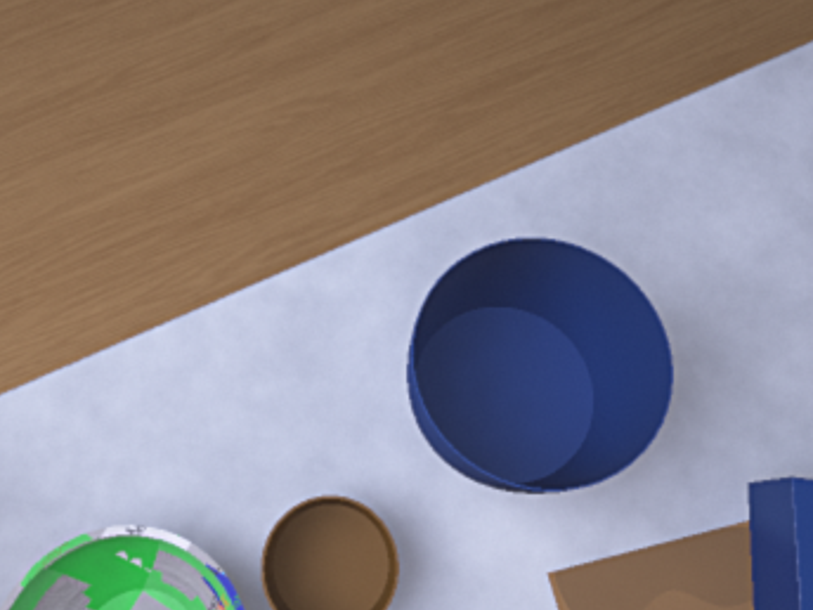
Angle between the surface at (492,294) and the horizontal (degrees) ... 79
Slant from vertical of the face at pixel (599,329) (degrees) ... 8
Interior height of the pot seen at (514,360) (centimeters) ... 9
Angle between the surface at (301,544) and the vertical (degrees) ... 90
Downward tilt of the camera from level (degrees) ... 71
